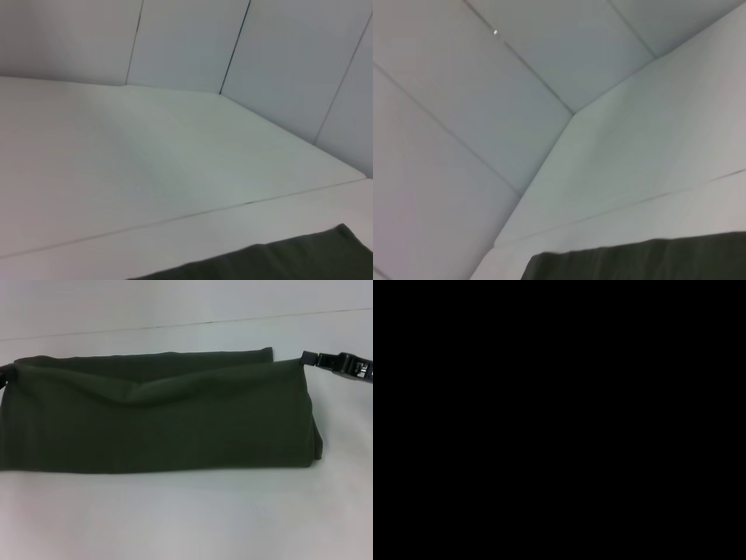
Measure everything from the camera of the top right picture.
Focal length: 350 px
Would you say the spot at pixel (508, 129) is behind the shirt at (635, 259), depth-wise, from the camera's view? yes
What's the depth of the spot at pixel (562, 125) in this frame in cm? Leave out the unit. 129.3
What's the z-distance of the spot at pixel (712, 15) from the camera in cm? Leave out the unit. 88.0
Depth estimate for the spot at pixel (472, 222), please. Report lengths in cm. Leave out the unit. 100.6
Which of the spot at pixel (573, 187) and the spot at pixel (491, 152) is the camera farther from? spot at pixel (491, 152)
